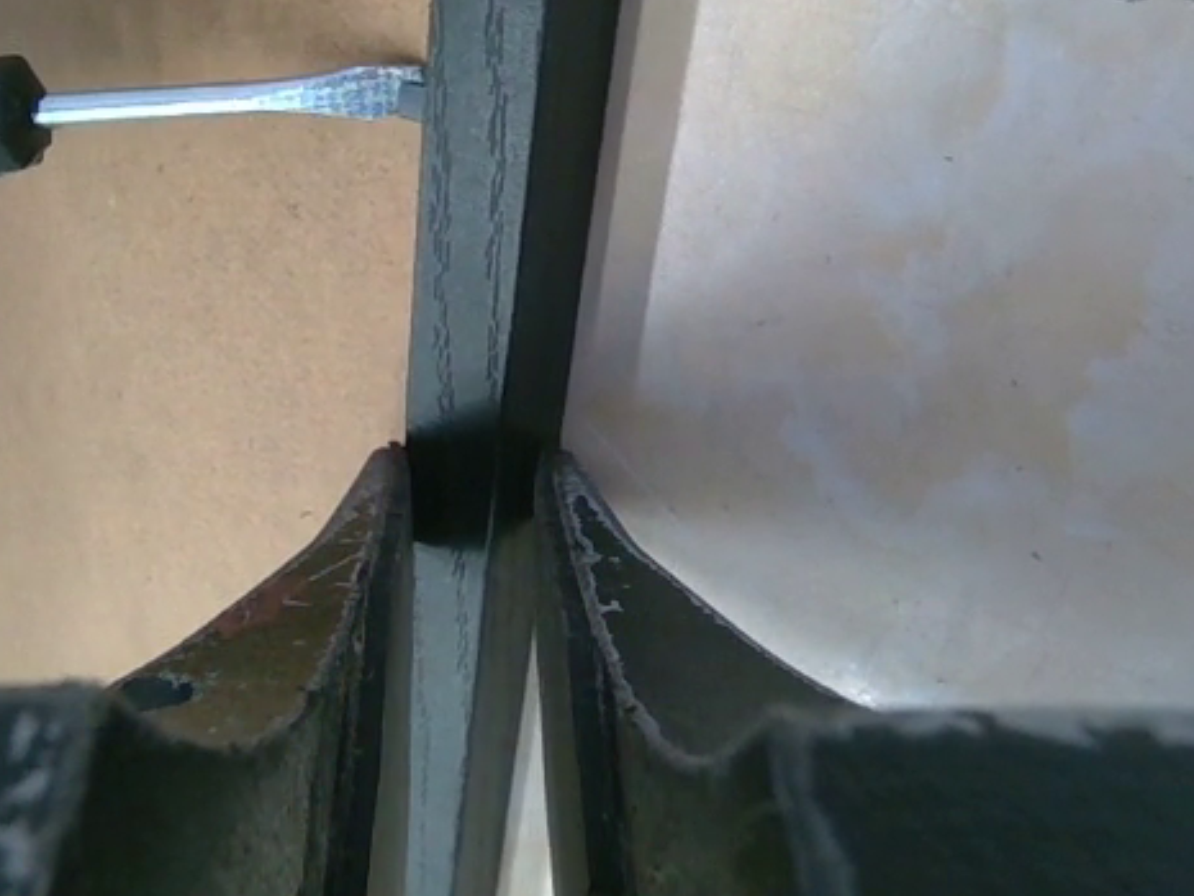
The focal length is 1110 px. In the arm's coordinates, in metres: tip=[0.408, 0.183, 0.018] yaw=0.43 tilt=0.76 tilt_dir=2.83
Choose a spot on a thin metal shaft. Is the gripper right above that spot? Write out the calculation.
Thin metal shaft: at (368, 93)
Spot straight below the gripper: (509, 458)
Gap right in the picture ≈ -0.014 m
Gap up in the picture ≈ 0.051 m
Picture right, in the arm's axes = (cos(yaw), sin(yaw)) = (cos(0.43), sin(0.43)) = (0.909, 0.417)
Picture up, in the arm's axes = (-sin(yaw), cos(yaw)) = (-0.417, 0.909)
Move = gap right * picture right + gap up * picture up = -0.014 * (0.909, 0.417) + 0.051 * (-0.417, 0.909) = (-0.034, 0.041) m
Goal = tip + move = (0.408, 0.183) + (-0.034, 0.041) = (0.374, 0.224) m
Distance to move = sqrt((-0.034)^2 + 0.041^2) = 0.053 m
Lined up (within 0.02 m)? 0.053 >= 0.02, so no
